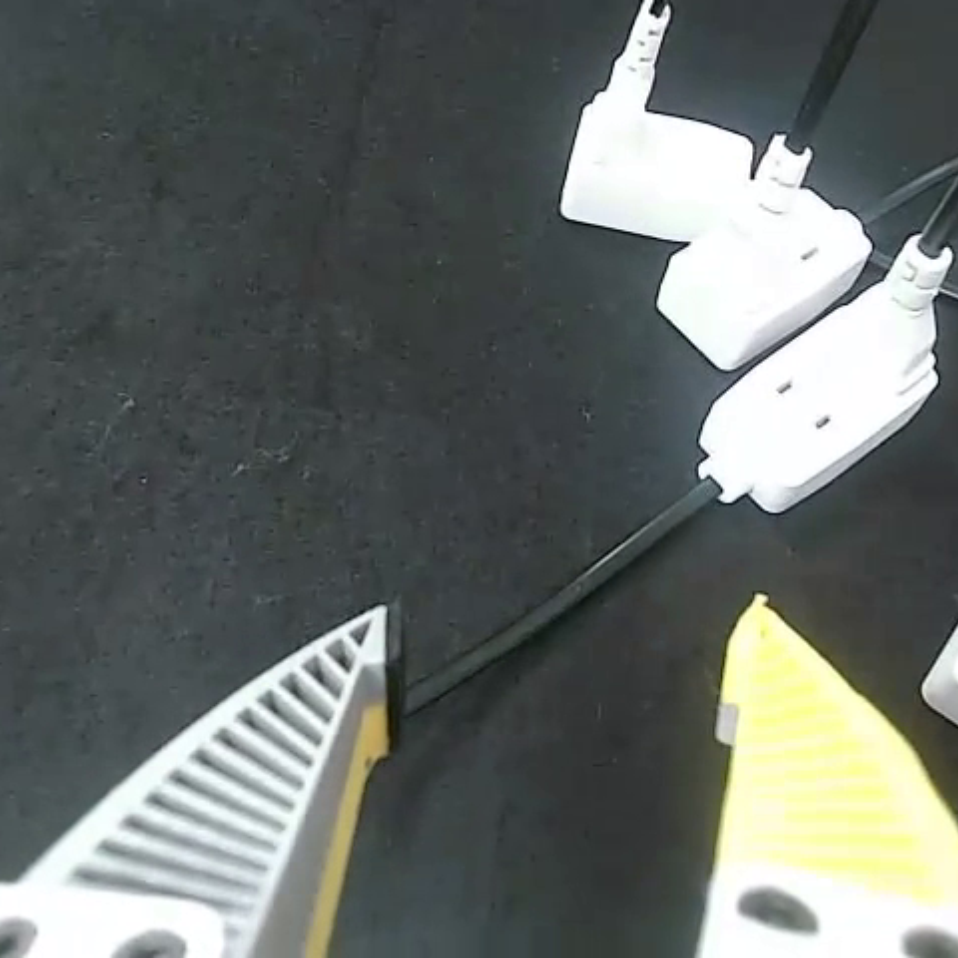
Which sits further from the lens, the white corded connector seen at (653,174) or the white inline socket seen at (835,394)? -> the white corded connector
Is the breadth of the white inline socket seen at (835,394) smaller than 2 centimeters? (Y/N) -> N
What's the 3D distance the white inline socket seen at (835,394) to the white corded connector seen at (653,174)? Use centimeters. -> 7.7 centimeters
